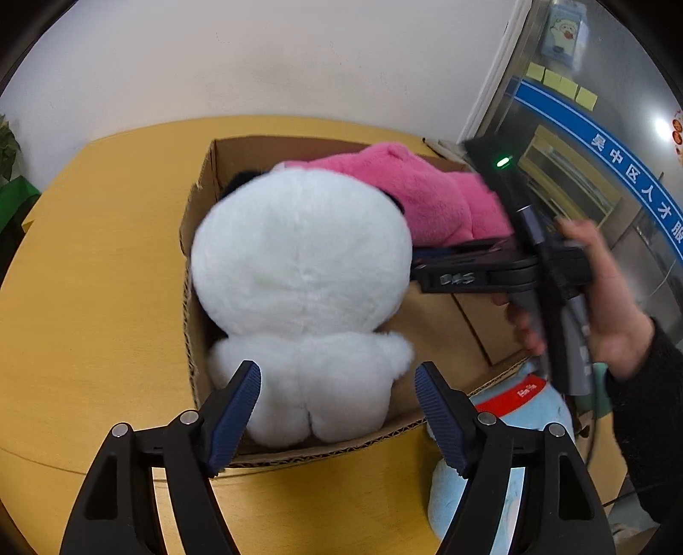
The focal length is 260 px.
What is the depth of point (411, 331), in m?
0.27
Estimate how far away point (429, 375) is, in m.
0.10
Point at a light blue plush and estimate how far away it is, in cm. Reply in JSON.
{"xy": [546, 407], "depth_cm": 14.8}
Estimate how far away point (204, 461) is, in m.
0.06
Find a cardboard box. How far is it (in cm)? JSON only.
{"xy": [465, 334], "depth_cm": 28.5}
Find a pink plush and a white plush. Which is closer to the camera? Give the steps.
Pink plush: pixel (449, 208), depth ~ 27.0 cm
White plush: pixel (299, 264), depth ~ 14.9 cm
Depths: 14.9 < 27.0
Answer: white plush
